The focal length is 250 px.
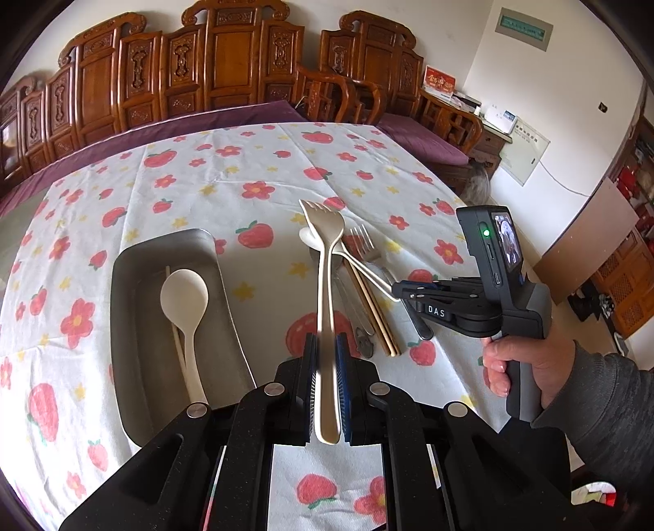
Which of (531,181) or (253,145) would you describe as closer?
(253,145)

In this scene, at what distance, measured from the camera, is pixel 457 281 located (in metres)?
0.259

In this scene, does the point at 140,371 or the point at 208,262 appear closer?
the point at 140,371

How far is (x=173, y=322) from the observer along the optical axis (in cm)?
21.7

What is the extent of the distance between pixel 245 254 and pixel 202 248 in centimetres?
5.9

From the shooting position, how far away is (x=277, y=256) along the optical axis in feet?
1.026

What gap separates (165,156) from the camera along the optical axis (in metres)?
0.423

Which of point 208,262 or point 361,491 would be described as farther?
point 208,262

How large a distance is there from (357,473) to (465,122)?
1554 mm

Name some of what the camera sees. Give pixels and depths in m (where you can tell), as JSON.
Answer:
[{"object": "cream plastic fork", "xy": [323, 229]}, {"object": "cream spoon", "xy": [184, 294], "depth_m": 0.228}, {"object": "steel tray", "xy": [135, 262], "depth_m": 0.223}]

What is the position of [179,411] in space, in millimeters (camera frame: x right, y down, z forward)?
(-138, 125, 182)

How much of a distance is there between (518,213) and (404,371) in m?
1.813

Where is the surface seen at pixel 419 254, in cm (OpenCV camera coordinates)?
(14.1, -3.6, 36.5)

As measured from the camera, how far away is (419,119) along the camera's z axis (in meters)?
1.307

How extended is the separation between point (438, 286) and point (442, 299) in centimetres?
5.4

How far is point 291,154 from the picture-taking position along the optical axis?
48.0 centimetres

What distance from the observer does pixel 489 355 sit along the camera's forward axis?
7.62 inches

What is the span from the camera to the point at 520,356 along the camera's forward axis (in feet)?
0.522
